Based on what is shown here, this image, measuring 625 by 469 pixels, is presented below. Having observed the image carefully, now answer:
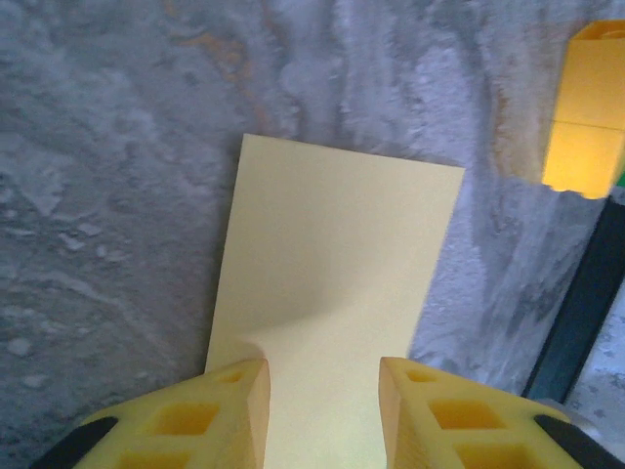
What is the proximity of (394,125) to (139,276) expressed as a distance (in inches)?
2.87

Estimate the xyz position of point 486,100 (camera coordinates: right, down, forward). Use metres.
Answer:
(0.061, -0.048, 0.136)

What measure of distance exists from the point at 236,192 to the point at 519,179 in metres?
0.164

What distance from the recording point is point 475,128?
0.448ft

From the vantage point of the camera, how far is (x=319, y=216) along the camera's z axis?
9.2 cm

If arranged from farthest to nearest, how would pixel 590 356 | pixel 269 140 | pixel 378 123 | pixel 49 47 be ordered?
pixel 590 356 > pixel 378 123 > pixel 269 140 > pixel 49 47

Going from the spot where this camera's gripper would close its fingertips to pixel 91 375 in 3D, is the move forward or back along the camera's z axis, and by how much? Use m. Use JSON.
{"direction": "back", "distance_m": 0.027}

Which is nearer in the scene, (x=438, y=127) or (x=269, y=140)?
(x=269, y=140)

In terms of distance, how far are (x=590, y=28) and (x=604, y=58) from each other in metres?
0.021

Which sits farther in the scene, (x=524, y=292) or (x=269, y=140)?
(x=524, y=292)

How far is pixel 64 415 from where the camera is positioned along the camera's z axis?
0.211ft

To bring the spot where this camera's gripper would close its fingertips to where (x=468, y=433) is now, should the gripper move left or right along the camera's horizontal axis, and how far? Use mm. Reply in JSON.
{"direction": "right", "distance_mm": 22}

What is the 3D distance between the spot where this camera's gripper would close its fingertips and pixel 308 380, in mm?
21

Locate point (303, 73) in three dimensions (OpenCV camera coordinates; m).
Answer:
(-0.003, -0.032, 0.076)

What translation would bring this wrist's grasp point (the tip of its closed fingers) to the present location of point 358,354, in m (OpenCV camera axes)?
(0.013, 0.005, 0.035)

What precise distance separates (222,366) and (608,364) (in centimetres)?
65.2

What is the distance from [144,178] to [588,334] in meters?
0.509

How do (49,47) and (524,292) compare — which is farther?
(524,292)

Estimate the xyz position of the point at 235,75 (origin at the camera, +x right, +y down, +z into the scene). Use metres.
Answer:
(-0.014, -0.027, 0.066)

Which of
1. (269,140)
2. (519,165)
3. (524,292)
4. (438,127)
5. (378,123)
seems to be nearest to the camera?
(269,140)

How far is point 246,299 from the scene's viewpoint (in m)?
0.084

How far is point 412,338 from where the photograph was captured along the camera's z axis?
16.1cm

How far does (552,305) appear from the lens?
40.0cm

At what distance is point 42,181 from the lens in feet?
0.168

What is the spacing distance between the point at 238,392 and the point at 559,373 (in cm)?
49.3

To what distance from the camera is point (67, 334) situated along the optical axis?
0.198 feet

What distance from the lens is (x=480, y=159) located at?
0.149 meters
